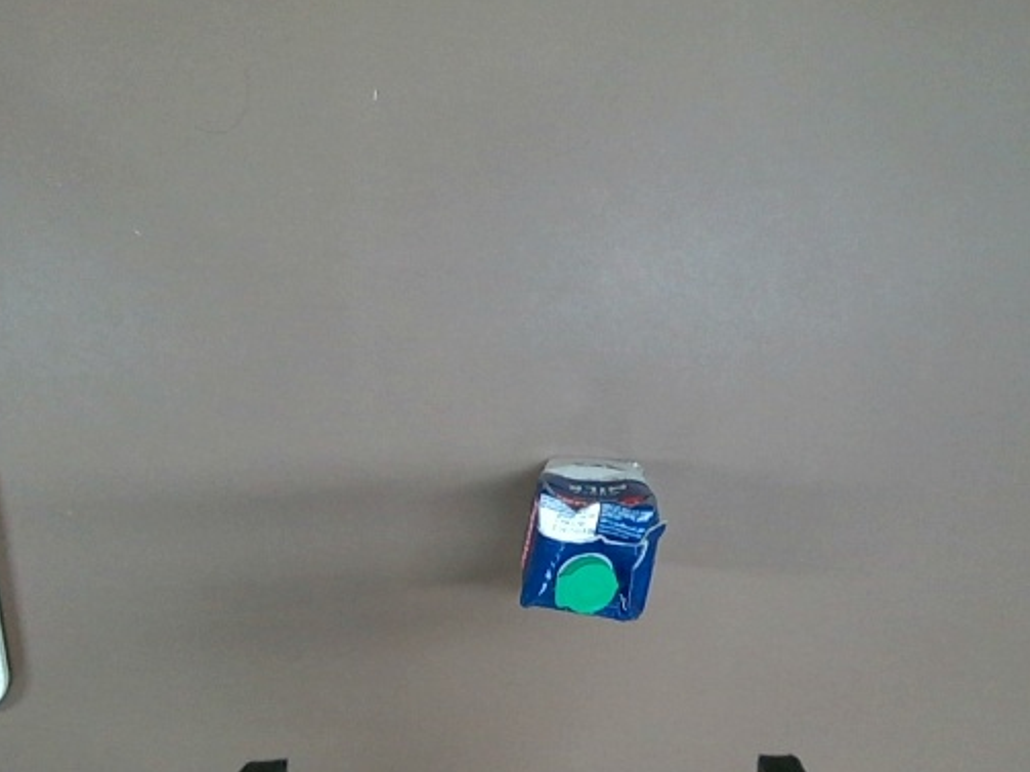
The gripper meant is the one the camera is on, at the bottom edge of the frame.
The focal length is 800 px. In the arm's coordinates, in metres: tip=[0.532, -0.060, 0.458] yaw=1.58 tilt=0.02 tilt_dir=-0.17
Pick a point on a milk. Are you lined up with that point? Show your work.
Milk: at (590, 547)
Going straight down, the gripper lands at: (553, 527)
Offset right in the image ≈ 0.020 m
Offset up in the image ≈ -0.011 m
Image right, in the arm's axes = (cos(yaw), sin(yaw)) = (cos(1.58), sin(1.58)) = (-0.009, 1.000)
Image up, in the arm's axes = (-sin(yaw), cos(yaw)) = (-1.000, -0.009)
Move = offset right × image right + offset up × image up = 0.020 × (-0.009, 1.000) + (-0.011) × (-1.000, -0.009) = (0.011, 0.020) m
Target = tip + move = (0.532, -0.060) + (0.011, 0.020) = (0.543, -0.040) m
Distance to move = √(0.011² + 0.020²) = 0.023 m
Lined up (within 0.02 m)? 0.023 ≥ 0.02, so no
